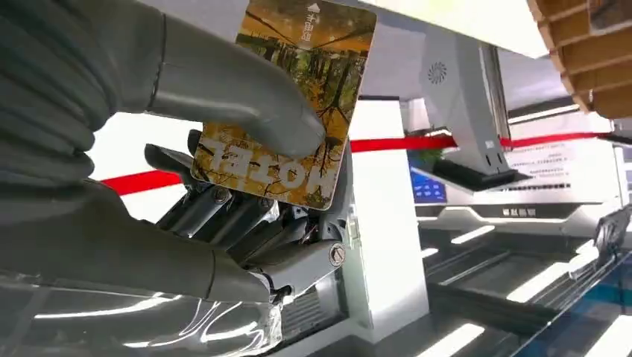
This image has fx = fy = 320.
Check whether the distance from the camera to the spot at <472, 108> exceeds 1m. yep
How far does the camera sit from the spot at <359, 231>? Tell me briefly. The spot at <359, 231> sits about 3.53m away.
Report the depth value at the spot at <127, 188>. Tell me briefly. That's 0.80m.
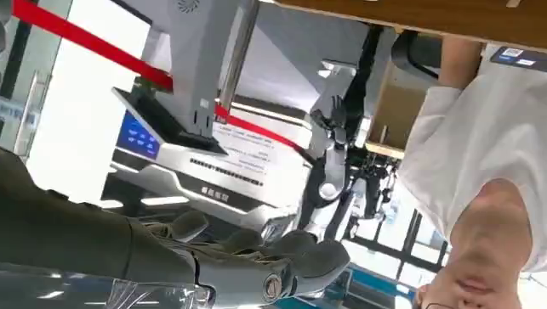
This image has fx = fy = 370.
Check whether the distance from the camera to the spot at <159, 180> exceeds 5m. yep
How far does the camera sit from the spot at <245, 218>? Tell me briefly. The spot at <245, 218> sits about 7.72m away.
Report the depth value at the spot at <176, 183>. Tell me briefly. That's 8.28m.
